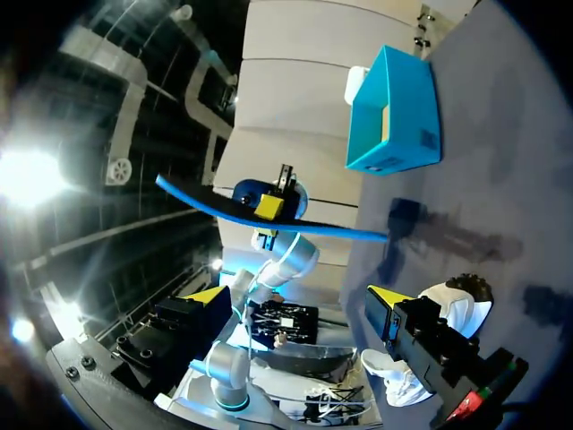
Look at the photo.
**Question:** Between the spot at pixel [161, 146] and the spot at pixel [251, 153], what's the distance?
Options: 1.80 meters | 3.21 meters
**Answer:** 3.21 meters

**Question:** nearer the camera? the spot at pixel [188, 253] or the spot at pixel [437, 276]
Options: the spot at pixel [437, 276] | the spot at pixel [188, 253]
**Answer:** the spot at pixel [437, 276]

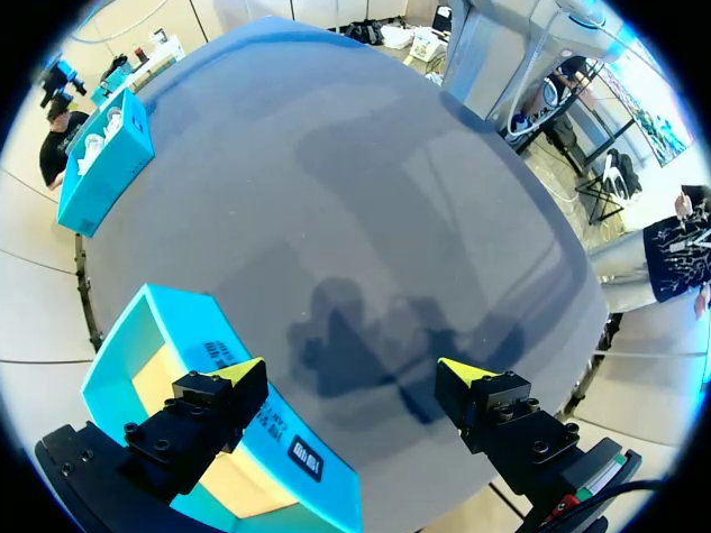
**Question:** Between the spot at pixel [438, 439] and the spot at pixel [403, 233], what's the distance?
Options: 0.77 meters | 0.50 meters | 0.33 meters
**Answer:** 0.33 meters

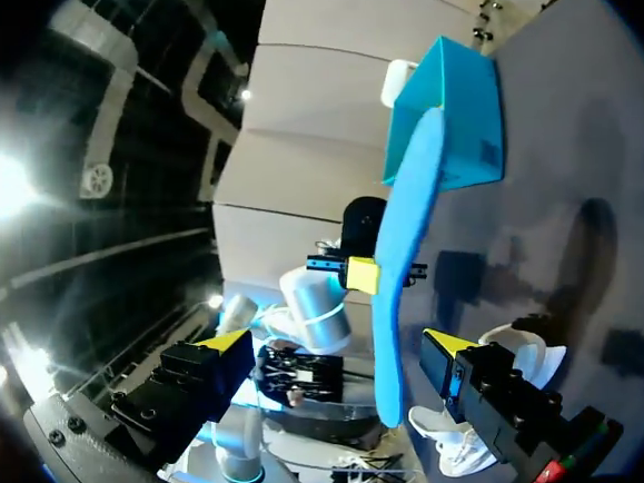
**Question:** Between the spot at pixel [366, 79] and the spot at pixel [414, 365], what's the distance?
Options: 1.15 meters | 1.95 meters | 3.33 meters
**Answer:** 1.95 meters

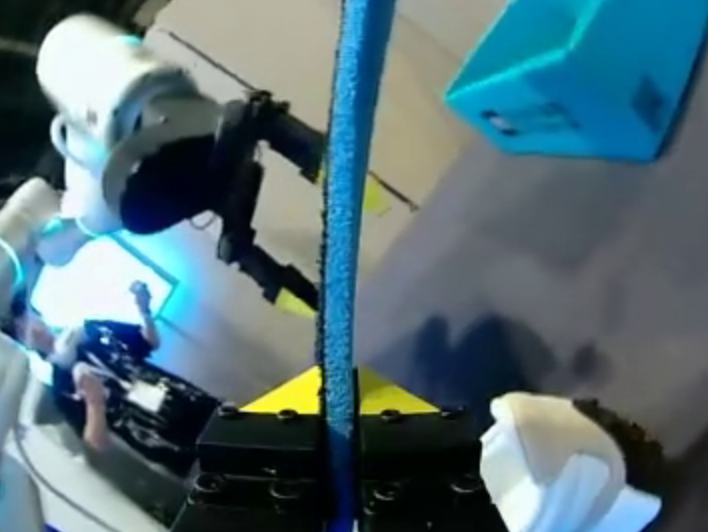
**Question:** Between the spot at pixel [629, 45] and the spot at pixel [99, 129], what's the distance?
Options: 0.47 meters | 0.22 meters | 2.07 meters | 0.98 meters
**Answer:** 0.47 meters

